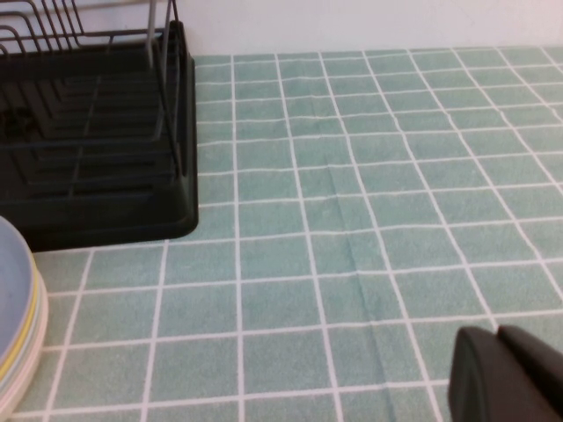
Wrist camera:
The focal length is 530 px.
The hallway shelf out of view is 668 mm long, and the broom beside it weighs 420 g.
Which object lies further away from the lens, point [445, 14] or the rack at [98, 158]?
Of point [445, 14] and the rack at [98, 158], the one with the larger depth is point [445, 14].
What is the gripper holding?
Nothing
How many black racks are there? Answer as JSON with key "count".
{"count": 1}
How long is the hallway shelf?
The hallway shelf is 668 mm long.
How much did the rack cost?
Can't tell from the photo
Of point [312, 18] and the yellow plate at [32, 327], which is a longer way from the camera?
Checking point [312, 18] against the yellow plate at [32, 327], the farther from the camera turns out to be point [312, 18].
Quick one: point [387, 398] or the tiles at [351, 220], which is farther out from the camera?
In this photo, of the tiles at [351, 220] and point [387, 398], the more distant one is the tiles at [351, 220].
